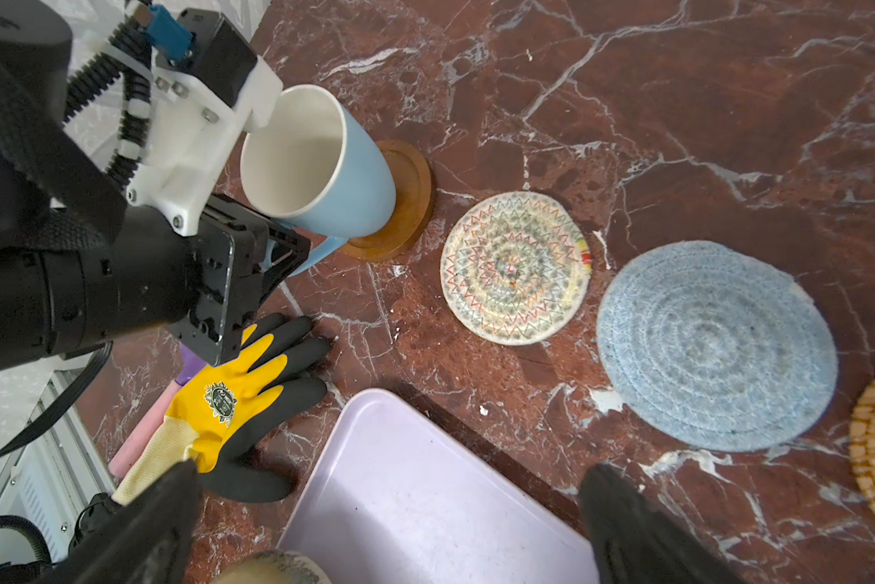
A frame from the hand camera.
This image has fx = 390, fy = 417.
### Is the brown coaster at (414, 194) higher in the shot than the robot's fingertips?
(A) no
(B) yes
(B) yes

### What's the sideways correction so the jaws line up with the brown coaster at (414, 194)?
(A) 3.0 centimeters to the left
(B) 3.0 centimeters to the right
(B) 3.0 centimeters to the right

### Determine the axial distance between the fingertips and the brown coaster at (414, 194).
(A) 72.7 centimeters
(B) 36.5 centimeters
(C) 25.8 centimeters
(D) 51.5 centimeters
(C) 25.8 centimeters

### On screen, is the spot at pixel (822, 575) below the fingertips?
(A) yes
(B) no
(A) yes

